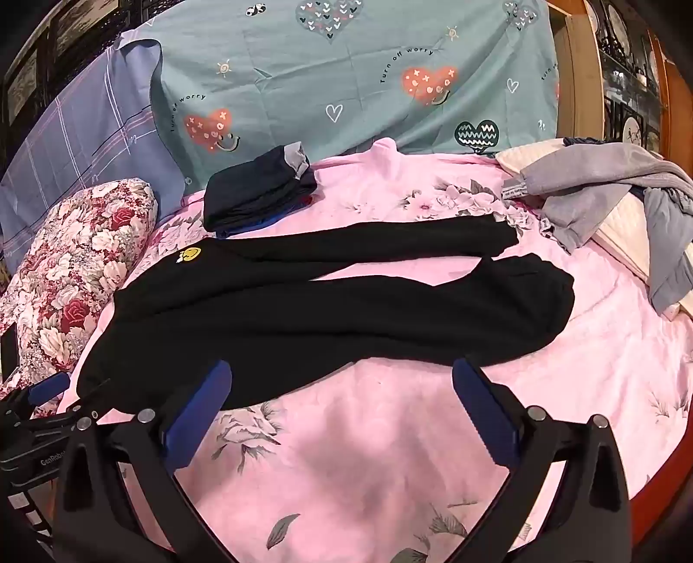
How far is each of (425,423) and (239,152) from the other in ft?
2.40

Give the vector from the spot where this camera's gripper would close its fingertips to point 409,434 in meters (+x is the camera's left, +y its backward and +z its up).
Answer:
(-0.055, -0.065, -0.092)

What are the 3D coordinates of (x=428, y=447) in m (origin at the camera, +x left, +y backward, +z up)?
(-0.070, -0.180, -0.135)

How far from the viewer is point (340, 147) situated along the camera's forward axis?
24.68 inches

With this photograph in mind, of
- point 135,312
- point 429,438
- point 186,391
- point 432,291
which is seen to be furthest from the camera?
point 135,312

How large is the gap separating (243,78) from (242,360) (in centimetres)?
65.4

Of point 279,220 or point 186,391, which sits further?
point 279,220

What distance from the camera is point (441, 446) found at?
178 mm

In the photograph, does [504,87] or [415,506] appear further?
[504,87]

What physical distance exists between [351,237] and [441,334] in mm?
210

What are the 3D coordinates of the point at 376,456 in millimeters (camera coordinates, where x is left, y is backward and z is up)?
(-26, -182, -142)

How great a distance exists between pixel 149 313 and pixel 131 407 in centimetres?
17.7

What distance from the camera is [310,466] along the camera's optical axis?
0.18 meters

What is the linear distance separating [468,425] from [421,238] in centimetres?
27.4

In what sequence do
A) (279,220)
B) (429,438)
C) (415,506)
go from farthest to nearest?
(279,220), (429,438), (415,506)

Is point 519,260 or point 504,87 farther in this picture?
point 504,87

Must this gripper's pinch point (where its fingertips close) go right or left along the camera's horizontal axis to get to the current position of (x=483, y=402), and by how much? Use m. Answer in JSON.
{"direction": "right", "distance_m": 0.050}

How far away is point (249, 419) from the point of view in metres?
0.23

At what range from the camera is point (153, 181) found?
57.9 centimetres

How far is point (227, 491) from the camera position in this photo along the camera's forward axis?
159 mm

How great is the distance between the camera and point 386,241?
391 mm

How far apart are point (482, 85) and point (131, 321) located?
99.8 centimetres

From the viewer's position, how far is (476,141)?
636 millimetres

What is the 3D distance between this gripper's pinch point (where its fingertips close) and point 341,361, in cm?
13.6

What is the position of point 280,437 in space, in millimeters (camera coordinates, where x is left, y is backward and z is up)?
(58, -208, -140)

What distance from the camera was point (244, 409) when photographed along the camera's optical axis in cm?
23.4

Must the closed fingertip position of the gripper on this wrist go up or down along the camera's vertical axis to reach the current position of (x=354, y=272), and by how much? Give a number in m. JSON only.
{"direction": "up", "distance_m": 0.050}
